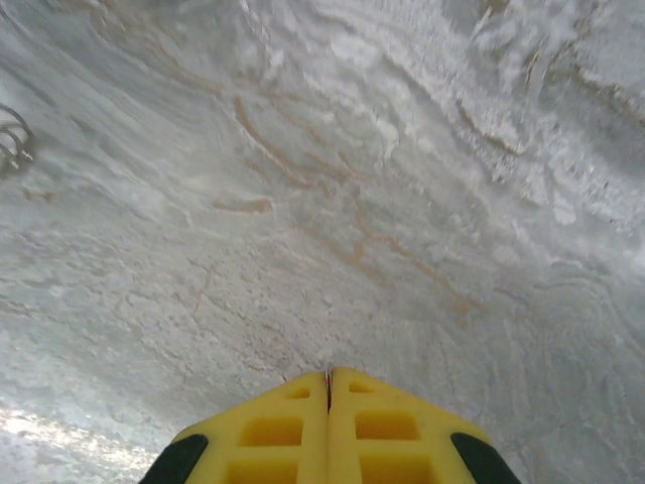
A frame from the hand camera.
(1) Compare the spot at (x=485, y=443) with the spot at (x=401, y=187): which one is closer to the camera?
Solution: The spot at (x=485, y=443)
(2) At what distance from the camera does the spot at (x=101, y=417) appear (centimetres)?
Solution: 14.5 centimetres
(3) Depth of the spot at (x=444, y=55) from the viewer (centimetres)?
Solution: 19.2 centimetres
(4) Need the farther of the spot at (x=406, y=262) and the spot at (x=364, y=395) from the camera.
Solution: The spot at (x=406, y=262)
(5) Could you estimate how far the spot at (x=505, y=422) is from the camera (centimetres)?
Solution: 16.3 centimetres
